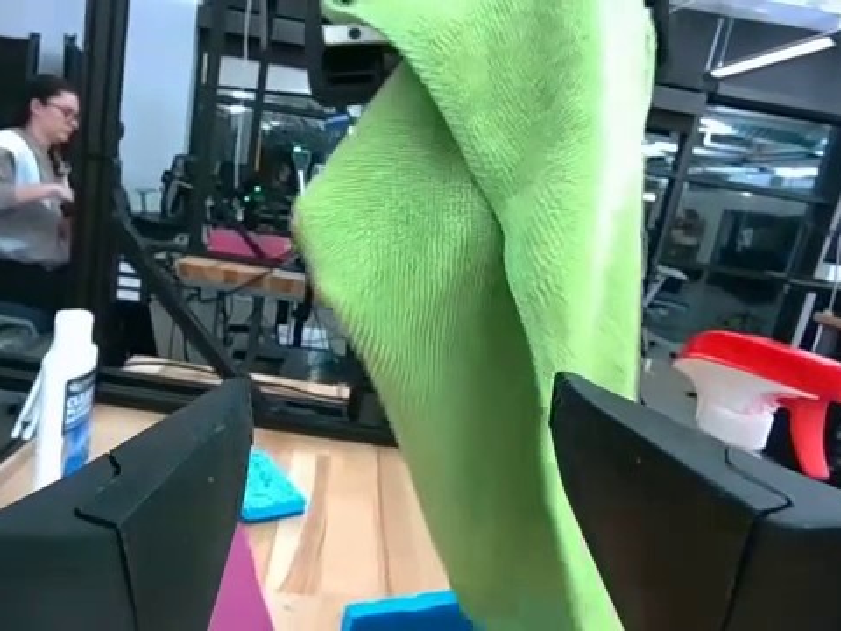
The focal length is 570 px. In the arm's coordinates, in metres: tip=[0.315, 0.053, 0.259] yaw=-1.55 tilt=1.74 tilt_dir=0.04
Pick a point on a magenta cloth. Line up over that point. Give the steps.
Magenta cloth: at (239, 593)
Where the gripper would land: below the picture
Gap right in the picture ≈ -0.070 m
Gap up in the picture ≈ 0.278 m
Picture right, in the arm's axes = (cos(yaw), sin(yaw)) = (cos(-1.55), sin(-1.55)) = (0.021, -1.000)
Picture up, in the arm's axes = (-sin(yaw), cos(yaw)) = (1.000, 0.021)
Move = gap right × picture right + gap up × picture up = -0.070 × (0.021, -1.000) + 0.278 × (1.000, 0.021) = (0.277, 0.076) m
Goal = tip + move = (0.315, 0.053) + (0.277, 0.076) = (0.592, 0.129) m
Distance to move = √(0.277² + 0.076²) = 0.287 m
Lined up before the move (within 0.02 m)? 0.287 ≥ 0.02, so no
